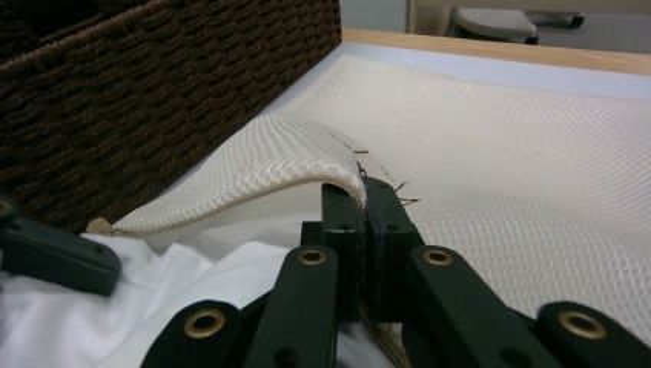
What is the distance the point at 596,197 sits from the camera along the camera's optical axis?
0.669 ft

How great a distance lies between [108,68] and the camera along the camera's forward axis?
206 millimetres

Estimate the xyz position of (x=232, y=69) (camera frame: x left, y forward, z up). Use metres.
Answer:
(0.079, 0.285, 0.098)

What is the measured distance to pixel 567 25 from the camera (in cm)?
157.2

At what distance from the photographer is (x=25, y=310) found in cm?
9.0

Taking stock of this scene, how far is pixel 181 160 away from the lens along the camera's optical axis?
0.268 metres

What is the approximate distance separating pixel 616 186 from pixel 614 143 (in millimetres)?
40

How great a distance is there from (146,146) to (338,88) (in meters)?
0.186

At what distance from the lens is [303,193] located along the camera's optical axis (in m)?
0.211

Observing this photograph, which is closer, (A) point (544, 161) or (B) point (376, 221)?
(B) point (376, 221)

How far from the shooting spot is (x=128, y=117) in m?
0.225

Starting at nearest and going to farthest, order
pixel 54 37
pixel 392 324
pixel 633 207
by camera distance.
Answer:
pixel 392 324, pixel 633 207, pixel 54 37

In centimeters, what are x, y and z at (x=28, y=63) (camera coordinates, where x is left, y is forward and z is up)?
(15.7, 17.6, 6.4)

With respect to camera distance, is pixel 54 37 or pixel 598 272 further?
pixel 54 37

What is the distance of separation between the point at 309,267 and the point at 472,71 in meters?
0.330

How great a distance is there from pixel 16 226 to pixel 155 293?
42 millimetres

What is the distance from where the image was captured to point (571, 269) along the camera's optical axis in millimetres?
157
